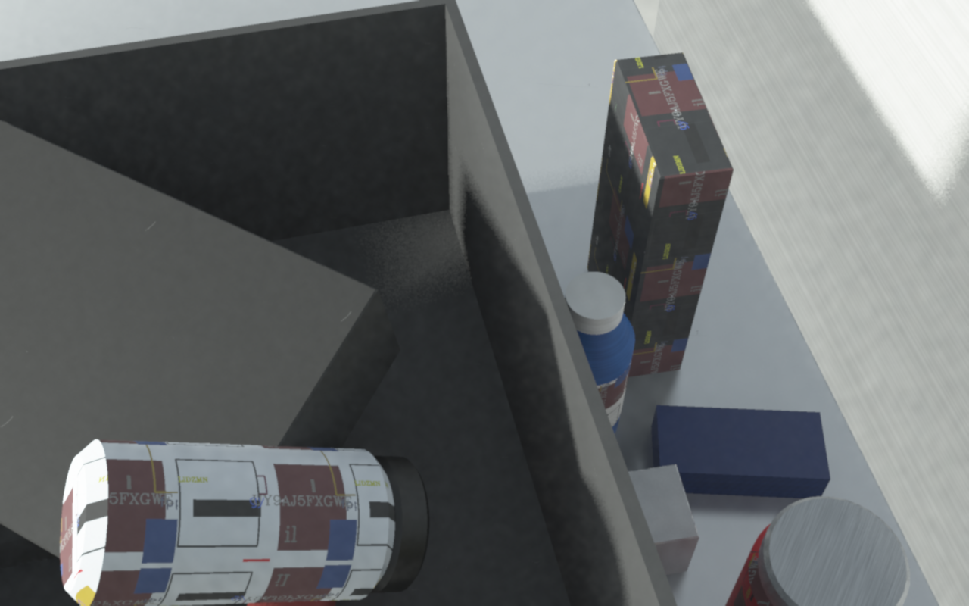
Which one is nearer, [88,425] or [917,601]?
[88,425]

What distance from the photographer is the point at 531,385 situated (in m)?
0.57

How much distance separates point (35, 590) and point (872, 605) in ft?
1.35

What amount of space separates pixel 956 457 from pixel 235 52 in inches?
25.85

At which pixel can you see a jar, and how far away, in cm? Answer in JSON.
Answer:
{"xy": [238, 524], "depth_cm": 40.9}

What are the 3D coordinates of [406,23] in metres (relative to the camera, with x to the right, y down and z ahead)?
(-0.043, -0.153, 0.617)

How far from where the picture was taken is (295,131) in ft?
2.16

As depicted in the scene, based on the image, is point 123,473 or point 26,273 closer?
point 123,473

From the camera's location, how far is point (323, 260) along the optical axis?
0.72 m

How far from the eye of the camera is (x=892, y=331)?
98.0 centimetres

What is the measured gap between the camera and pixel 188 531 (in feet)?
1.31

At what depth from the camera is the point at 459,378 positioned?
665mm

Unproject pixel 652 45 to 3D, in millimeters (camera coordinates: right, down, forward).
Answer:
(127, -195, 854)

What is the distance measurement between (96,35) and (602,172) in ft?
1.43

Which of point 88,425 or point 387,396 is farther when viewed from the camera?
point 387,396

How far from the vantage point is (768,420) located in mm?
626

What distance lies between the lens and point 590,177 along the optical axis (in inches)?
30.29

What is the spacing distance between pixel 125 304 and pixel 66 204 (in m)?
0.06
